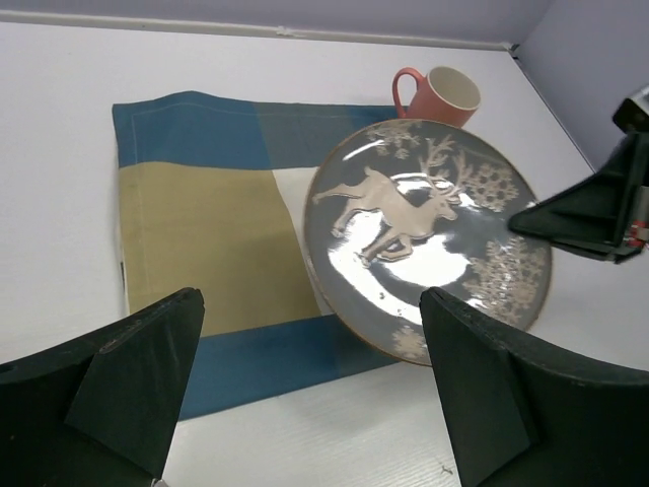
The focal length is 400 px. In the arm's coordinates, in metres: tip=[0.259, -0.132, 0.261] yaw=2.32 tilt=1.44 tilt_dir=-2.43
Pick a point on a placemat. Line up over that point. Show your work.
Placemat: at (217, 171)
Where the gripper would land: (239, 406)
Offset right in the picture ~ -0.054 m
Offset up in the picture ~ 0.249 m
Picture right, in the arm's axes = (cos(yaw), sin(yaw)) = (cos(2.32), sin(2.32)) = (-0.681, 0.732)
Picture up, in the arm's axes = (-sin(yaw), cos(yaw)) = (-0.732, -0.681)
Move = offset right * picture right + offset up * picture up = -0.054 * (-0.681, 0.732) + 0.249 * (-0.732, -0.681) = (-0.145, -0.209) m
New position = tip + move = (0.259, -0.132) + (-0.145, -0.209) = (0.114, -0.341) m
Distance to move = sqrt((-0.145)**2 + (-0.209)**2) = 0.254 m
Lined up already (within 0.02 m)? 0.254 >= 0.02, so no
